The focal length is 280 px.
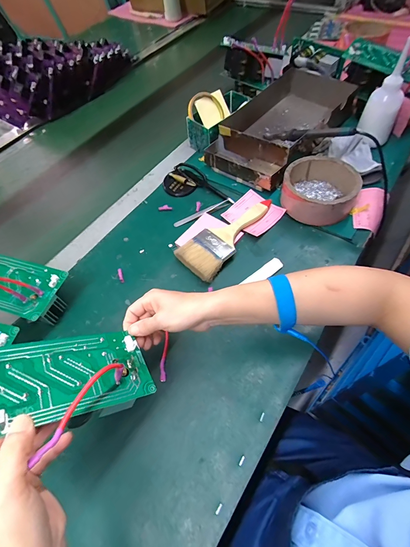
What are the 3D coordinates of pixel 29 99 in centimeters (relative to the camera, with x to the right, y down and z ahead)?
(-45.2, -44.8, 71.5)

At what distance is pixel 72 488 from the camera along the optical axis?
1.017 ft

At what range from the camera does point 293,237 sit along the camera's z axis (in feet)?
1.553

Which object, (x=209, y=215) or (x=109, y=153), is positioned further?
(x=109, y=153)

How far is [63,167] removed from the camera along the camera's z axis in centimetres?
65.3

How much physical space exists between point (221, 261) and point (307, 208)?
166mm

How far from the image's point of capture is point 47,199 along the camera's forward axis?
0.617 metres

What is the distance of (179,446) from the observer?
1.072 feet

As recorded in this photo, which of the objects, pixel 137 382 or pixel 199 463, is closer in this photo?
pixel 137 382

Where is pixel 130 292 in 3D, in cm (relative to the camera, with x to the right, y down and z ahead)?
(-11.8, 2.9, 44.3)

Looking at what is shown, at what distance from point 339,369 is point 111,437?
905 millimetres

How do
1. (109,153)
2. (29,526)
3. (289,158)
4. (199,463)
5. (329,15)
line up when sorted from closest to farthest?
(29,526), (199,463), (289,158), (109,153), (329,15)

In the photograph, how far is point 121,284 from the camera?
17.73 inches

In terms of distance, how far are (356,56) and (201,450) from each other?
737mm

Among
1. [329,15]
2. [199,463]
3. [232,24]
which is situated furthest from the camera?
[232,24]

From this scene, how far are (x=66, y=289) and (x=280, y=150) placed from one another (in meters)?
0.442

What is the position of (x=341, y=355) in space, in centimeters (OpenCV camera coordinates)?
(51.6, 30.8, 105.0)

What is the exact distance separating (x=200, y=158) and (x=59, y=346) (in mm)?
471

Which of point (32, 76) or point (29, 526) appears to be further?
point (32, 76)

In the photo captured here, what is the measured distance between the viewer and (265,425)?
0.327 meters

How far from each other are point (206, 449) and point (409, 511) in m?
0.191

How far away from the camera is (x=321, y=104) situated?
66.7 cm

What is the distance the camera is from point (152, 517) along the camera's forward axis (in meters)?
0.295
